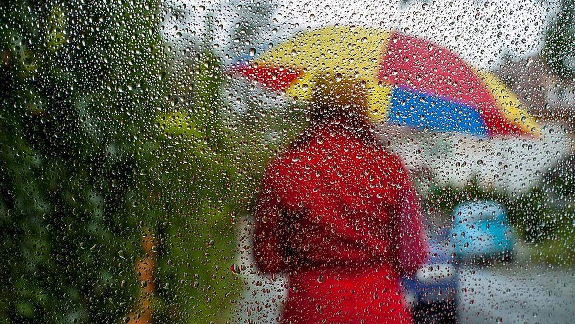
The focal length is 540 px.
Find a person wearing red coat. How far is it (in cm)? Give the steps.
Location: (339, 223)
Endpoints: (327, 102), (350, 321)
Size in the image = √((350 - 327)² + (321 - 102)²) = 220 px
Physical size ≈ 71.6 cm
Distance = focal length × physical size / size in the image = 540 × 71.6 / 220 = 175.7 cm
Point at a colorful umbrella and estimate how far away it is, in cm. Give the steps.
Location: (394, 79)
Endpoints: (235, 66), (534, 121)
Size in the image = √((534 - 235)² + (121 - 66)²) = 304 px
Physical size ≈ 97.7 cm
Distance = focal length × physical size / size in the image = 540 × 97.7 / 304 = 173.5 cm
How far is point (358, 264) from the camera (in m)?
1.750
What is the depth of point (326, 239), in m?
1.747
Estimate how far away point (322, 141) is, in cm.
173.1
